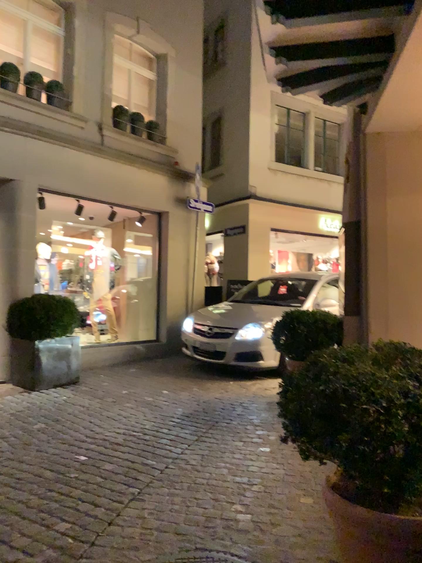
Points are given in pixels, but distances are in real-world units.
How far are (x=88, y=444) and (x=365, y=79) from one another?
360cm

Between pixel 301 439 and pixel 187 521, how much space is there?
1.04 metres

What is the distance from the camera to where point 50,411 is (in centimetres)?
458

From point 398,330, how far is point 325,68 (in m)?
2.50

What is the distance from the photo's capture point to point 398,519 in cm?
166

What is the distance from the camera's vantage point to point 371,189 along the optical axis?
4703mm

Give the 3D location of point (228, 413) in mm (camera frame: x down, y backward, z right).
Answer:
(1344, -4539, 180)

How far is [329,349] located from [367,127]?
3.26m

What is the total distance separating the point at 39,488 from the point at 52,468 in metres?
0.30

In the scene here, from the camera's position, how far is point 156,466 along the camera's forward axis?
3.27m

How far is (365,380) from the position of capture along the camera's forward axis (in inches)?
66.4

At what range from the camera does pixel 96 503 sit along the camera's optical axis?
8.91 feet

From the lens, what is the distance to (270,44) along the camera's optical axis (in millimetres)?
3361

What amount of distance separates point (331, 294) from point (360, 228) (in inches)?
29.6

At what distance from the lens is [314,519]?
2.54 meters

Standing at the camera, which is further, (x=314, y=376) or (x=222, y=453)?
(x=222, y=453)

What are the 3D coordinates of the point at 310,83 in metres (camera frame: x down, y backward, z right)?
(-1.60, -3.89, 0.83)

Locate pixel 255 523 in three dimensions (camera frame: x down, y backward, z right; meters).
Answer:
(1.33, -2.50, 0.24)

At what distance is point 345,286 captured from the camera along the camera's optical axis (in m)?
4.71
